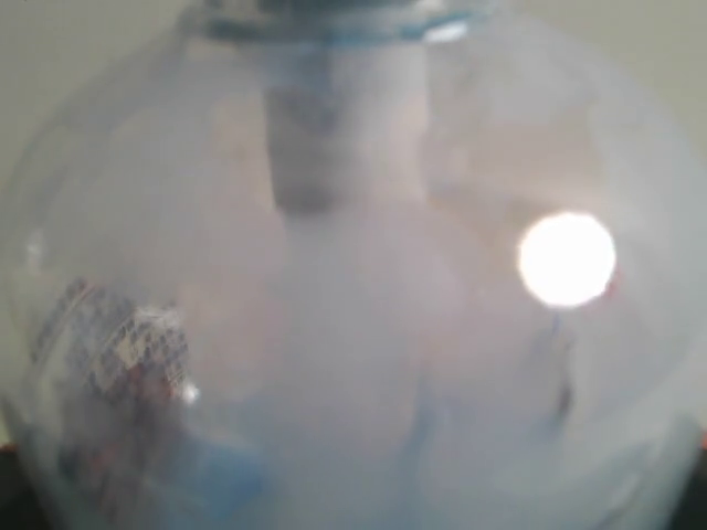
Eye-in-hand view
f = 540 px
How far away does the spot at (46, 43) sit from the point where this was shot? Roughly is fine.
17 in

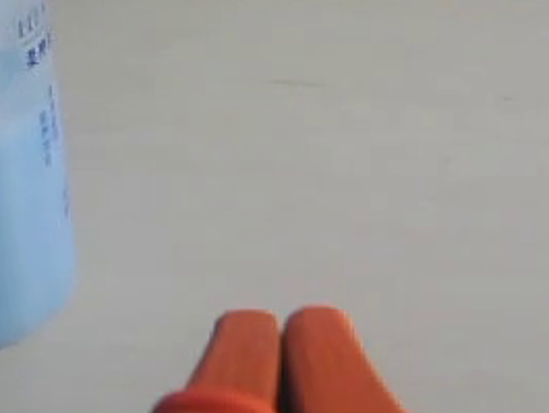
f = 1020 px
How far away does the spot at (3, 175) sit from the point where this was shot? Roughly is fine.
14 in

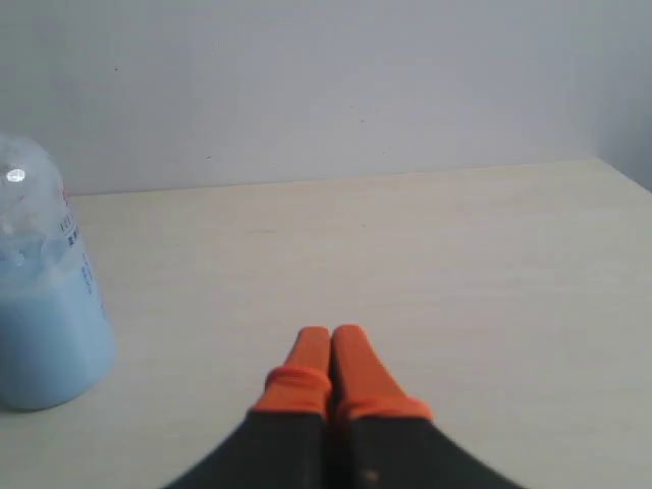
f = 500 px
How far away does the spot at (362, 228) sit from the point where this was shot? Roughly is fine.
23 in

